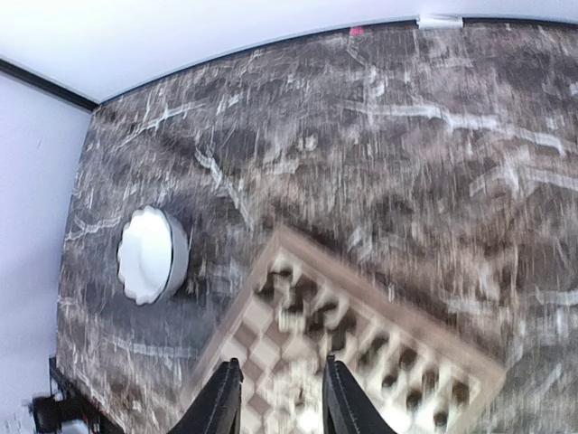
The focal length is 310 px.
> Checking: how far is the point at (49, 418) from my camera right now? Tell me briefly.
Looks like 41.9 cm.
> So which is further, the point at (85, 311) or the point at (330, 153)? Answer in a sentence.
It would be the point at (85, 311).
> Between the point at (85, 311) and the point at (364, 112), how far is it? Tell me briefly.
Best guess: 65.0 cm.
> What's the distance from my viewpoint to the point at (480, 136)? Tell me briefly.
Looks like 27.4 cm.
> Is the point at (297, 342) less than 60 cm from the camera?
Yes.
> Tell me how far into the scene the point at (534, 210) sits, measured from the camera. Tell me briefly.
23.7 cm from the camera.
